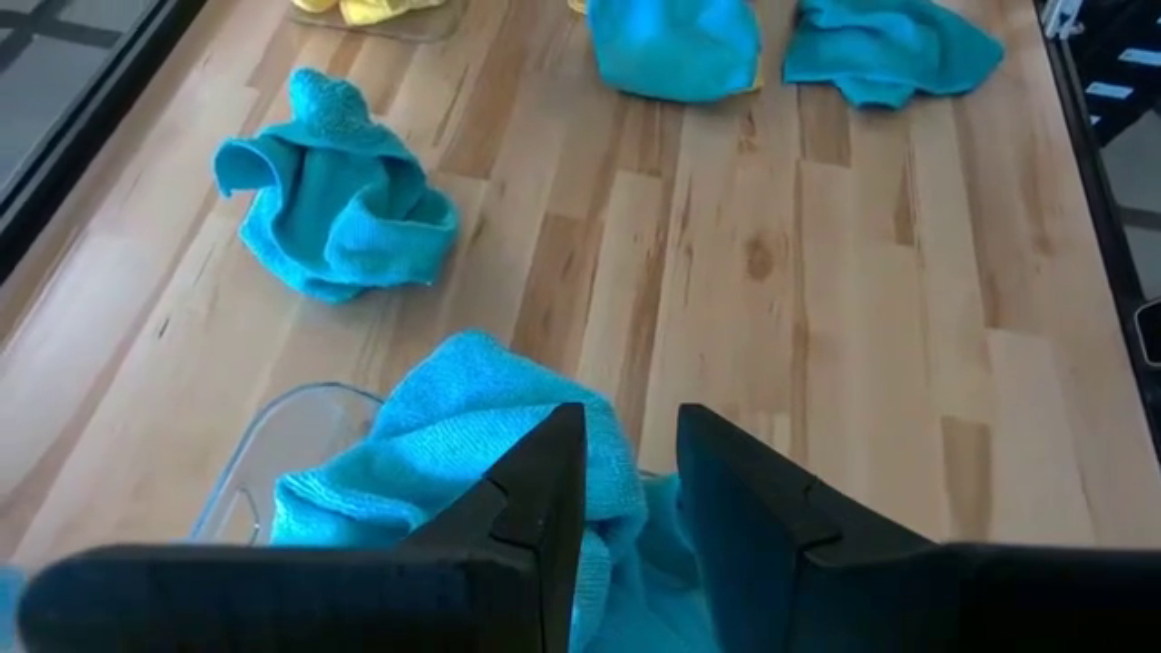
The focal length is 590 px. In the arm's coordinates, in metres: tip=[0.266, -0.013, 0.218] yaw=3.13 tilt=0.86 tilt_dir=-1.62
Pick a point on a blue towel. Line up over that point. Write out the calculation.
Blue towel: at (478, 392)
Where the gripper would land: (587, 580)
Offset right in the image ≈ -0.050 m
Offset up in the image ≈ 0.058 m
Image right, in the arm's axes = (cos(yaw), sin(yaw)) = (cos(3.13), sin(3.13)) = (-1.000, 0.012)
Image up, in the arm's axes = (-sin(yaw), cos(yaw)) = (-0.012, -1.000)
Move = offset right · image right + offset up · image up = -0.050 · (-1.000, 0.012) + 0.058 · (-0.012, -1.000) = (0.049, -0.059) m
Target = tip + move = (0.266, -0.013) + (0.049, -0.059) = (0.315, -0.072) m
Length of the move = √(0.049² + (-0.059)²) = 0.077 m
Lined up to begin with (within 0.02 m)? 0.077 ≥ 0.02, so no
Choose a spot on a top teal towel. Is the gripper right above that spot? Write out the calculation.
Top teal towel: at (675, 46)
Where the gripper would land: (587, 580)
Offset right in the image ≈ 0.067 m
Offset up in the image ≈ 0.376 m
Image right, in the arm's axes = (cos(yaw), sin(yaw)) = (cos(3.13), sin(3.13)) = (-1.000, 0.012)
Image up, in the arm's axes = (-sin(yaw), cos(yaw)) = (-0.012, -1.000)
Move = offset right · image right + offset up · image up = 0.067 · (-1.000, 0.012) + 0.376 · (-0.012, -1.000) = (-0.072, -0.375) m
Target = tip + move = (0.266, -0.013) + (-0.072, -0.375) = (0.194, -0.388) m
Length of the move = √((-0.072)² + (-0.375)²) = 0.382 m
Lined up (within 0.02 m)? 0.382 ≥ 0.02, so no
